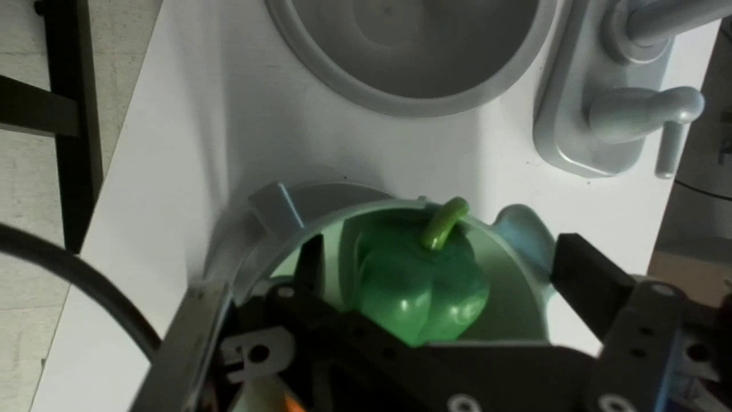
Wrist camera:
viewer distance to the bell pepper at x=423, y=280 (inches) = 5.4
the spot at pixel x=711, y=232 vs the spot at pixel x=321, y=94 nearer camera = spot at pixel x=321, y=94
sensor-to-spot at pixel x=254, y=154 distance (inches) = 8.1
the spot at pixel x=632, y=39 depth (from camera) (inches) = 8.3
further back: the spot at pixel x=404, y=345 or the spot at pixel x=607, y=105 = spot at pixel x=607, y=105
range to the spot at pixel x=243, y=86 (inches) = 8.0
measured distance the spot at pixel x=711, y=232 to the bell pepper at x=423, y=280 (inches) = 54.7
